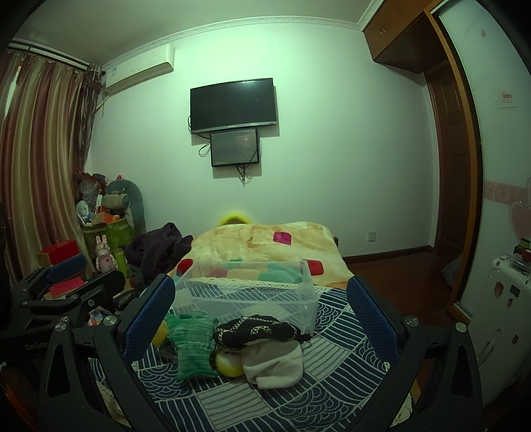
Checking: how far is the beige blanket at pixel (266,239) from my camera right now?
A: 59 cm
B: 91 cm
B: 91 cm
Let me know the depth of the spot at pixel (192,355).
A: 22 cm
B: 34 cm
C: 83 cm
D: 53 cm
A: 22 cm
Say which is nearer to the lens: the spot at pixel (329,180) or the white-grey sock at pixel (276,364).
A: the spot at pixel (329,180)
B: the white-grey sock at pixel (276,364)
B: the white-grey sock at pixel (276,364)
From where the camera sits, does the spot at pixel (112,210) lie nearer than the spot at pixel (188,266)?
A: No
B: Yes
A: No
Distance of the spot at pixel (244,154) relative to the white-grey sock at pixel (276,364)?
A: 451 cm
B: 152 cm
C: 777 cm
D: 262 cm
B: 152 cm
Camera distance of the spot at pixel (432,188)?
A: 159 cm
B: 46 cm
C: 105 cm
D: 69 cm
A: 159 cm
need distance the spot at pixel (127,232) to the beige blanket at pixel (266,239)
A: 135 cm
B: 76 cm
A: 135 cm
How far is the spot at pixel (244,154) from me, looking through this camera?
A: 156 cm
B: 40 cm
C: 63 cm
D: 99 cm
A: 156 cm
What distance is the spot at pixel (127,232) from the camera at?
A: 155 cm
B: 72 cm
A: 155 cm
